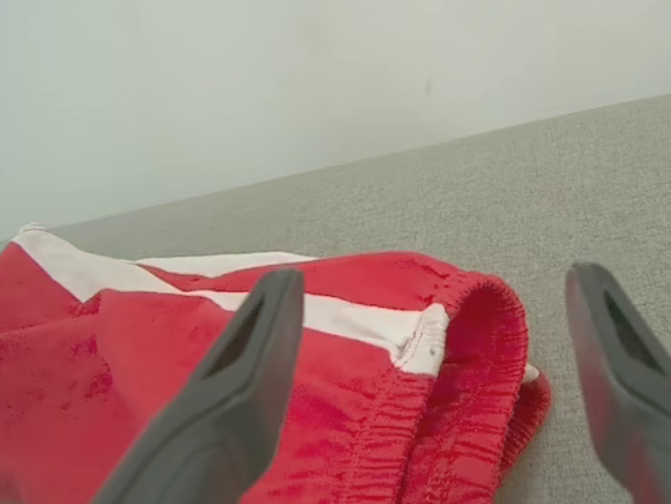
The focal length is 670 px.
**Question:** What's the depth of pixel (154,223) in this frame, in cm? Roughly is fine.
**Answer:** 53

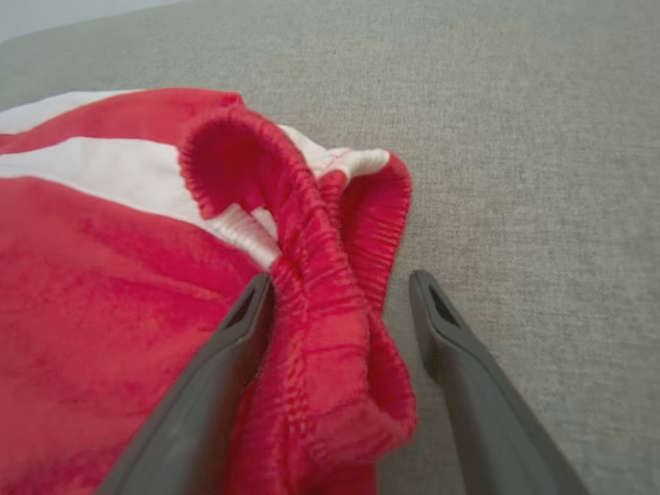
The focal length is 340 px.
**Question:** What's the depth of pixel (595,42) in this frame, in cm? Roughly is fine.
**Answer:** 15

